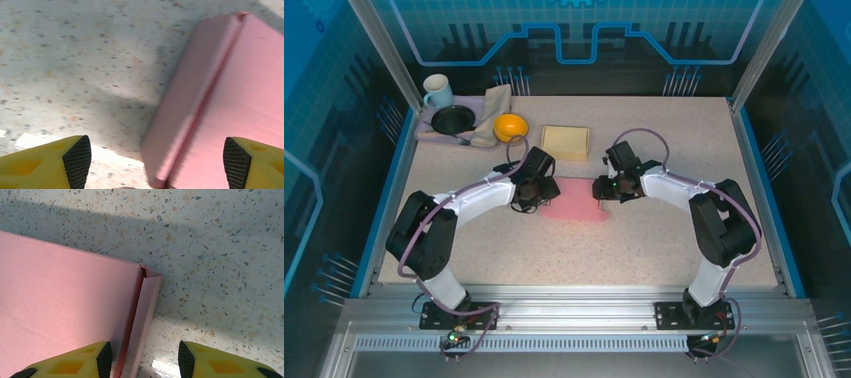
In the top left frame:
Camera distance of the box at x=272, y=103?
=> 0.122 metres
Relative to the hand, does the box at x=272, y=103 fall on the left or right?
=> right
